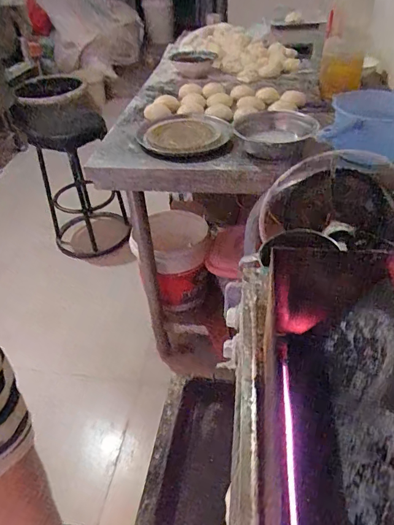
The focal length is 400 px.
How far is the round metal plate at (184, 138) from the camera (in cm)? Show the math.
Edge pixels: (136, 136), (232, 136)
Real size ≈ 24.2 cm
Size in the image = 232 - 136 = 96 px
Distance = focal length * real size / size in the image = 400 * 24.2 / 96 = 100.8 cm
